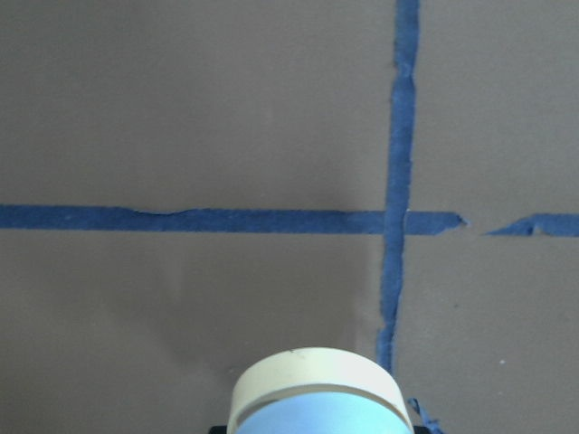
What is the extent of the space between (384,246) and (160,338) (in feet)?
0.343

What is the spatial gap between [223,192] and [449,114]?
0.098 metres

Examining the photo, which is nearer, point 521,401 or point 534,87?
point 534,87

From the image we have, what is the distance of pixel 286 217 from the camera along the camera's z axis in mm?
177

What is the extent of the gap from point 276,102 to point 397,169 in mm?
57

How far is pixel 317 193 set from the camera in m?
0.176

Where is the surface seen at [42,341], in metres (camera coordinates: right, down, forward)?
(-0.106, 0.052, 0.180)

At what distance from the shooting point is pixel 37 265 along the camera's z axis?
0.576ft

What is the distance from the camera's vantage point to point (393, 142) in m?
0.174

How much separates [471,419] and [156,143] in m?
0.186

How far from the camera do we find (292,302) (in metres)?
0.182

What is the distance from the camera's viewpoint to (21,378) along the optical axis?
0.183m

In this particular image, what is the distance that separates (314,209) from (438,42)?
3.29 inches

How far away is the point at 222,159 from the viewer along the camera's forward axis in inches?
6.78

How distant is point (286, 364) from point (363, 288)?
68 millimetres

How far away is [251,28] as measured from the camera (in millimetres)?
165

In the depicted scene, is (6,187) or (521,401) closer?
(6,187)

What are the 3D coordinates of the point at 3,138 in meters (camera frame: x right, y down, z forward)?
(-0.115, -0.032, 0.167)

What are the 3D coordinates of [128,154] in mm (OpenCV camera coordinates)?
(-66, -26, 170)

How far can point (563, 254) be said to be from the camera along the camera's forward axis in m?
0.184
